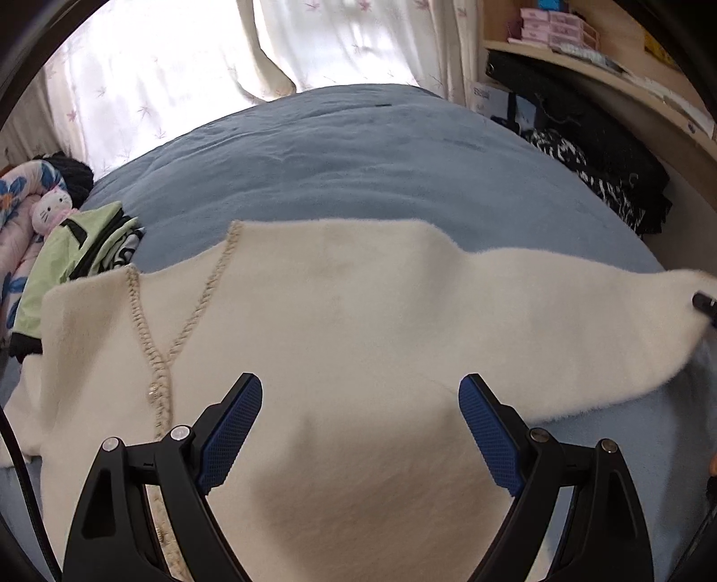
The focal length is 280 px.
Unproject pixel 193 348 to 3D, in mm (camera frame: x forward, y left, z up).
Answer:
(224, 152, -41)

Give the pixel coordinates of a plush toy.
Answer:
[52,211]

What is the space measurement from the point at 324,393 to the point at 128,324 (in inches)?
10.49

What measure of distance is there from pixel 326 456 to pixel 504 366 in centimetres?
14.2

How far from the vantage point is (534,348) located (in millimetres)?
187

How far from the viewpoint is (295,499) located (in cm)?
14.4

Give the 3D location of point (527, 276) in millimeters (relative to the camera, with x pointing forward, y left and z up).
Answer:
(231, -166, 27)

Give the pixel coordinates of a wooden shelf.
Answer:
[618,82]

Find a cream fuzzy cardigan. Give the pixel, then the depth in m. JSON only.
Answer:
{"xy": [341, 323], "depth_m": 0.221}

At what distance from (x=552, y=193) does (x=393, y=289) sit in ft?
1.09

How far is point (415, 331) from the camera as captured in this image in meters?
0.21

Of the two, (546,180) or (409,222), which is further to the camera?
(546,180)

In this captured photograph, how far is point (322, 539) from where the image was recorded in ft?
0.41

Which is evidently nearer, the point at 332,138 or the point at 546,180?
the point at 546,180

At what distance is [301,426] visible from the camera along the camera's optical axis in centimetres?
17.4

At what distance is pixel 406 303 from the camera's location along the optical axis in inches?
8.89

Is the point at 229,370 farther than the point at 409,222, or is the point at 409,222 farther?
the point at 409,222

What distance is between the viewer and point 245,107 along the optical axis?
0.83 m

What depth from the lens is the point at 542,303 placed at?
0.21 metres

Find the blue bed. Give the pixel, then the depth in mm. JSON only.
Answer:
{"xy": [359, 170], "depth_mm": 394}

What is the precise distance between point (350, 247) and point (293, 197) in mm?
151
